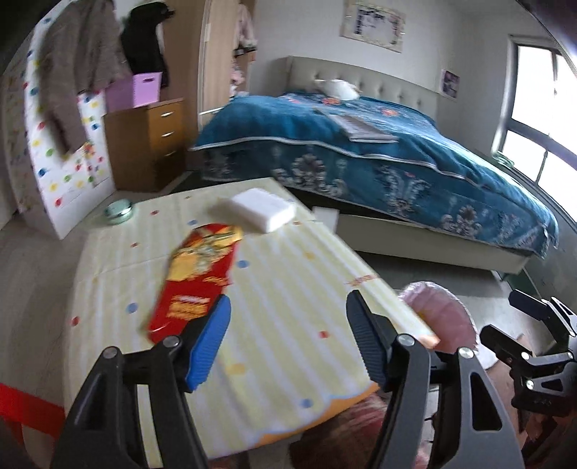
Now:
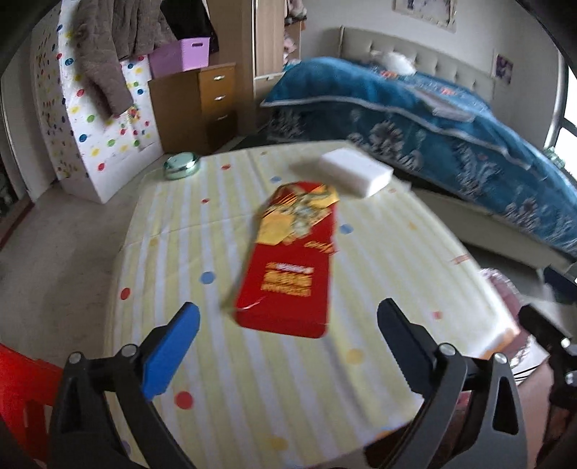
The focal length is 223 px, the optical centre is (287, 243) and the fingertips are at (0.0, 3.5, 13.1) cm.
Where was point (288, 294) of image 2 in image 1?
[186, 320]
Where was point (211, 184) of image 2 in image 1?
[141, 228]
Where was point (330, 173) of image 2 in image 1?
[238, 214]
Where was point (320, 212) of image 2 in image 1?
[221, 251]
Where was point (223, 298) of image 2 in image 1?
[142, 323]
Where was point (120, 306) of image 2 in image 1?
[72, 331]
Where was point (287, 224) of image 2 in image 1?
[192, 263]
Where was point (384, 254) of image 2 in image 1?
[274, 284]
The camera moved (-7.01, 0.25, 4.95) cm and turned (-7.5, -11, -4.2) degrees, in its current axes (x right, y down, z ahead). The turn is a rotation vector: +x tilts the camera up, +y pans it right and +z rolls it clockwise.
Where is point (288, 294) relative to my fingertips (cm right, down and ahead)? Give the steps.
Same point in image 1: (186, 320)
Lens distortion: too large to triangulate
Estimated depth ≈ 18.5 cm
Right of the camera = (x - centre x) * depth / focal length = (288 - 287) * 18.5 / 223 = 0.1 cm
Down from the camera = (y - centre y) * depth / focal length = (294 - 243) * 18.5 / 223 = 4.2 cm
From the fingertips = (right, down, depth) - fingertips = (0.1, 4.2, 18.5) - (0.0, 3.5, 13.1) = (0.1, 0.7, 5.4) cm
Is that point where the fingertips would close? no
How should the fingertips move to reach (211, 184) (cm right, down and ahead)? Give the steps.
Same point in image 1: (141, 228)
Lens distortion: too large to triangulate
Estimated depth ≈ 31.1 cm
Right of the camera ≈ -11.4 cm
Down from the camera ≈ -8.9 cm
From the fingertips = (right, down, depth) - fingertips = (-11.4, -8.9, 31.1) - (0.0, 3.5, 13.1) = (-11.4, -12.4, 18.0) cm
Is that point where the fingertips would close? no
